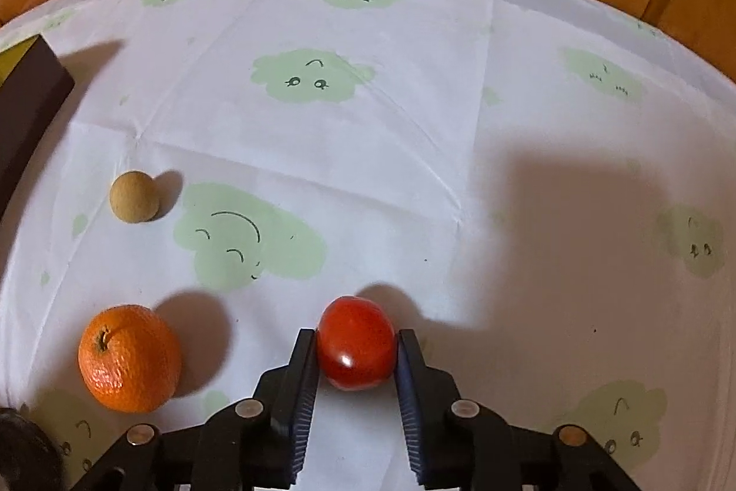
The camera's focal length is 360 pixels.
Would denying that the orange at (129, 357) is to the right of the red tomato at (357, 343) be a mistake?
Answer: no
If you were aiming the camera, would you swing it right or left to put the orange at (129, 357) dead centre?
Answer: left
